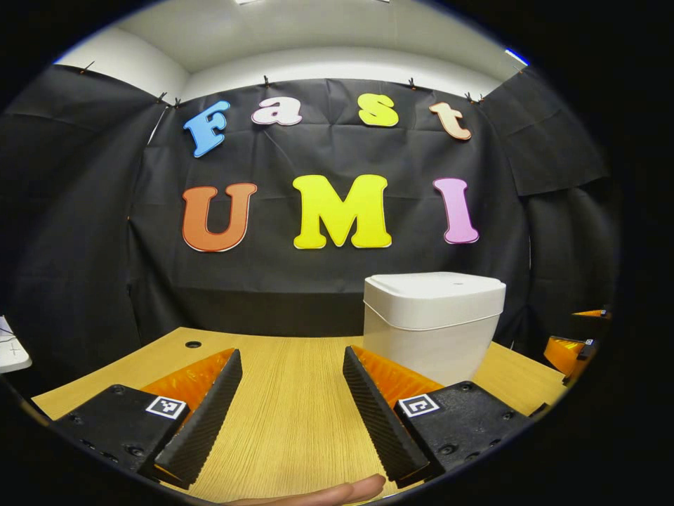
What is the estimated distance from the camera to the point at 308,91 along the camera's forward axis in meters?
0.783

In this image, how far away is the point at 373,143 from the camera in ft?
2.547

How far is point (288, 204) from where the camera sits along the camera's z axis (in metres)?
0.708

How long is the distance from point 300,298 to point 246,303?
0.171 metres

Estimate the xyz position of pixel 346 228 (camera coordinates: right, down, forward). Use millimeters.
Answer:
(32, -87, 711)

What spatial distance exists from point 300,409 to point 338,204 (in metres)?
0.650

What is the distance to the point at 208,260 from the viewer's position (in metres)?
0.635

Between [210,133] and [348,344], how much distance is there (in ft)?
3.321

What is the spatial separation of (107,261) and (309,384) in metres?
0.775

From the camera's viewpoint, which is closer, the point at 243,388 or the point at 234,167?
the point at 243,388

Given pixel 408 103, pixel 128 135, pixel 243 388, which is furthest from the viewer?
pixel 408 103

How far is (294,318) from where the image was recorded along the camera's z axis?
0.647m

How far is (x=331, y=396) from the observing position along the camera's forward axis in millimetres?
358

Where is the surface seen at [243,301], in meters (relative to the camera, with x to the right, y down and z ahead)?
(-0.285, 0.172, 0.631)

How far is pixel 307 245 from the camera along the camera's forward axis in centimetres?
69.0

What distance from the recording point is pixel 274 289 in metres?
0.644

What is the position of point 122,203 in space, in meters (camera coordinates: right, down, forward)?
(-0.762, -0.222, 0.515)

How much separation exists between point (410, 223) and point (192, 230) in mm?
731

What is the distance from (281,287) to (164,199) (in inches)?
22.37

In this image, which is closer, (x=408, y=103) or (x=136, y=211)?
(x=136, y=211)

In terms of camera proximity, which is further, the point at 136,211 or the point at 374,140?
the point at 374,140

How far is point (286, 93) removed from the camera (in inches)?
30.15

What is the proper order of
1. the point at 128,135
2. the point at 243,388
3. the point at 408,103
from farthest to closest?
the point at 408,103
the point at 128,135
the point at 243,388
